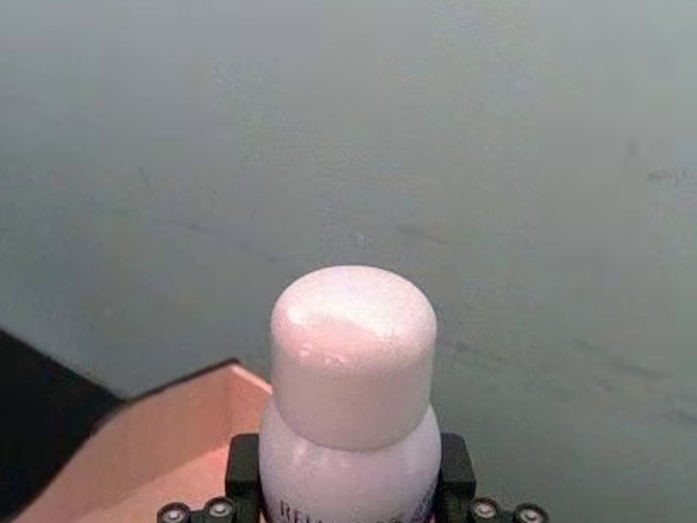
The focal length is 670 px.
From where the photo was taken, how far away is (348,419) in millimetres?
128

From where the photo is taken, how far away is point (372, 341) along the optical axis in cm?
12.5

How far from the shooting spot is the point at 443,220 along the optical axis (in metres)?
0.373

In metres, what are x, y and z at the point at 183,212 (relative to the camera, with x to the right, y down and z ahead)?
(-0.122, -0.037, 0.488)

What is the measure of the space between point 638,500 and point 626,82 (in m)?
0.212

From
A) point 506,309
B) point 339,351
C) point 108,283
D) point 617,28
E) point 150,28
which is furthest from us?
point 108,283

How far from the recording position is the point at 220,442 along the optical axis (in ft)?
1.326

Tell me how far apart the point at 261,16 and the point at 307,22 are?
3.5 cm

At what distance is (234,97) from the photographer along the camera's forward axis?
43.2 cm

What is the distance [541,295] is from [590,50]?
12.4cm

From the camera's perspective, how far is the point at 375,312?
0.129 meters

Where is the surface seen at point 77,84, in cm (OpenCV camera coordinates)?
(-21.4, -14.0, 51.6)

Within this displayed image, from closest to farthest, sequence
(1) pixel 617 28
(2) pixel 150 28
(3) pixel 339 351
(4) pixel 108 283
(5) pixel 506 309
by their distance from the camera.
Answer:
(3) pixel 339 351 → (1) pixel 617 28 → (5) pixel 506 309 → (2) pixel 150 28 → (4) pixel 108 283

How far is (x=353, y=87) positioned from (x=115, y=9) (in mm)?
210

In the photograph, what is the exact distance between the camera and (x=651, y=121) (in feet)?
0.994

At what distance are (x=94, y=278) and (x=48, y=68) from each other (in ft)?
0.586

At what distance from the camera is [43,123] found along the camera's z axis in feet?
1.817

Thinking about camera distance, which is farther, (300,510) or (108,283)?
(108,283)

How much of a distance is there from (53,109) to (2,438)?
269 mm

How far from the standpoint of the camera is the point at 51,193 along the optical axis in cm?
57.4

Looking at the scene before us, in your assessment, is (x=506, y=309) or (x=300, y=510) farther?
(x=506, y=309)

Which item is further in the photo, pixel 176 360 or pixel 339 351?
pixel 176 360

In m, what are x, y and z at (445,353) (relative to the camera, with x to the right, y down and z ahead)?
(0.056, 0.053, 0.396)
